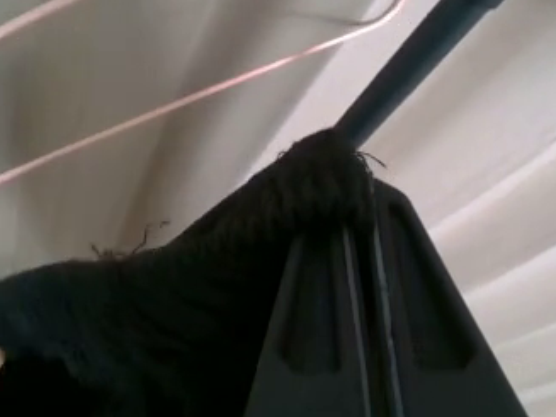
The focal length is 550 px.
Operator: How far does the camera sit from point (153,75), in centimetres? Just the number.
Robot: 56.3
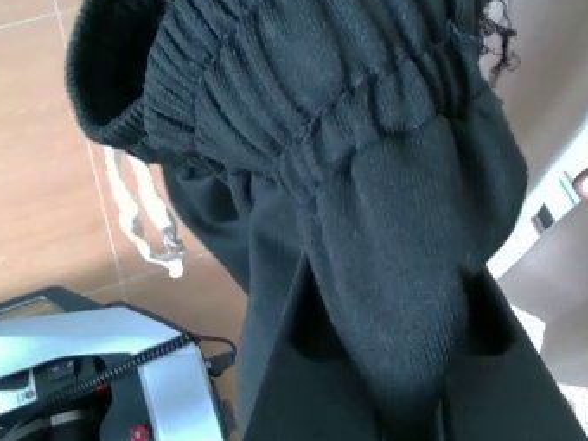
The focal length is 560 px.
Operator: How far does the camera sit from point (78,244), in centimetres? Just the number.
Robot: 130.4
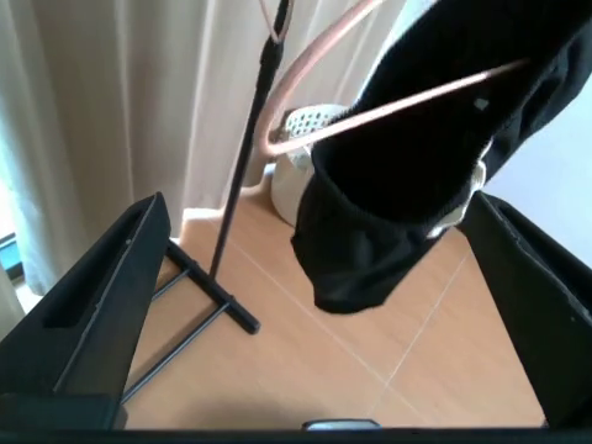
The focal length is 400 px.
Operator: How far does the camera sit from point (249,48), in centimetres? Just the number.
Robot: 87.7
